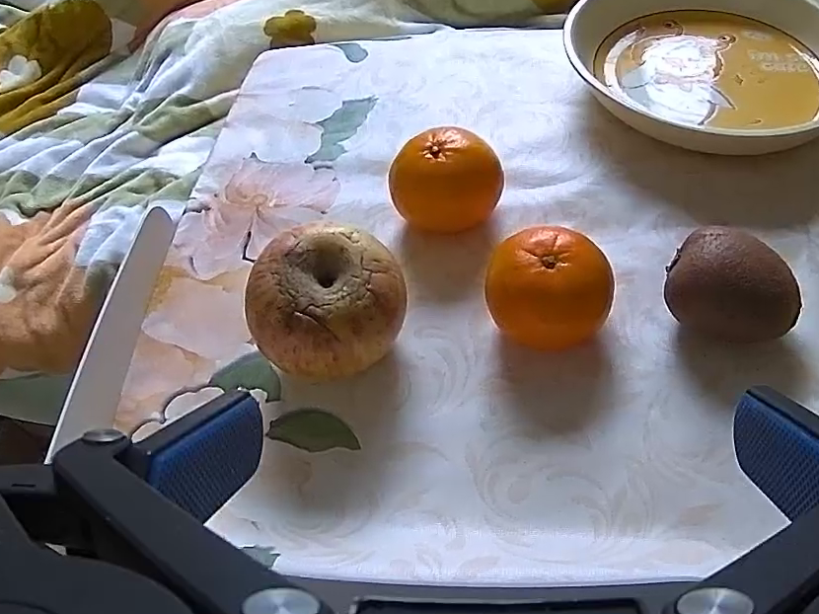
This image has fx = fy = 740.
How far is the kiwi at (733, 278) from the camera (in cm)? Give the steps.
Physical size ≈ 5.0 cm
Edge pixels: (729, 343), (737, 228)
Size in pixels = √((737 - 729)² + (343 - 228)²) = 115 px
Distance = focal length × physical size / size in pixels = 740 × 5.0 / 115 = 32.2 cm
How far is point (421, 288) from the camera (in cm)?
35.4
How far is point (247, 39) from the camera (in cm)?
81.4
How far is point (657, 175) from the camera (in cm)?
39.8
